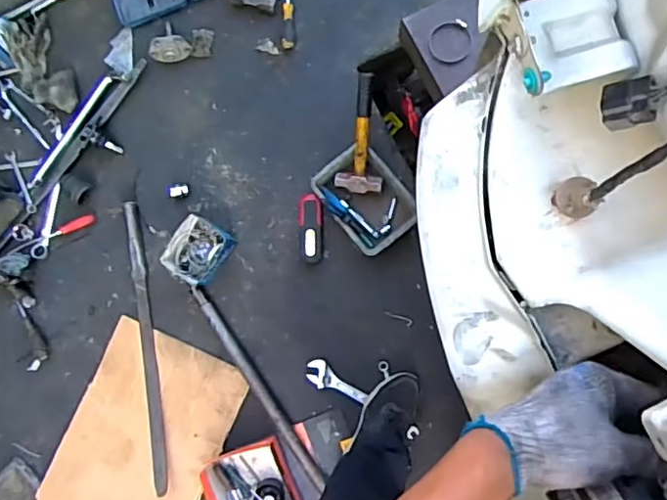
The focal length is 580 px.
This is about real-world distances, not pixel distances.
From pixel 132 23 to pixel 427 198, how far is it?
122.9cm

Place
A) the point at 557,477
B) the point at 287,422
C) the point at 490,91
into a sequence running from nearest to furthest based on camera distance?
the point at 557,477
the point at 490,91
the point at 287,422

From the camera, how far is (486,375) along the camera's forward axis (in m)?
0.589

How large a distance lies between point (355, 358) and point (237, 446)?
1.206ft

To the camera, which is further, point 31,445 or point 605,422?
point 31,445

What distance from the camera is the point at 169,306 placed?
1.495 metres

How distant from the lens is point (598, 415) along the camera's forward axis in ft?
1.451

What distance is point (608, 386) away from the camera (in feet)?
1.508

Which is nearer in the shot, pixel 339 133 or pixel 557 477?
pixel 557 477

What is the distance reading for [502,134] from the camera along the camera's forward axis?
0.587 m

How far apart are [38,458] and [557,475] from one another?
1.542 metres

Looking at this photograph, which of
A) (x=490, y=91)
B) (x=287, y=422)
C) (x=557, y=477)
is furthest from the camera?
(x=287, y=422)

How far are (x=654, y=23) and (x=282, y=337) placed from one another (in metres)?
1.185

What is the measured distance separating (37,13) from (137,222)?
645 millimetres

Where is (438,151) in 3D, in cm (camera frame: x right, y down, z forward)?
(11.4, -10.7, 62.7)

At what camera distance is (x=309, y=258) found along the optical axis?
1.454m

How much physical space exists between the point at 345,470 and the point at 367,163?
711 mm

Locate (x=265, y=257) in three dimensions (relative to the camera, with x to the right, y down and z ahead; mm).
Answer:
(-176, 20, 1487)

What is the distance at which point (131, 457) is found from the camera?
147.7cm

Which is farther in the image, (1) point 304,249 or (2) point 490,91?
(1) point 304,249

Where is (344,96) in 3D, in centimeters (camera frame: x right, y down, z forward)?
(2.9, -40.5, 152.0)

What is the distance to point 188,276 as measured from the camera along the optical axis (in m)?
1.429

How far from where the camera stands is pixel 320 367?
4.775 ft
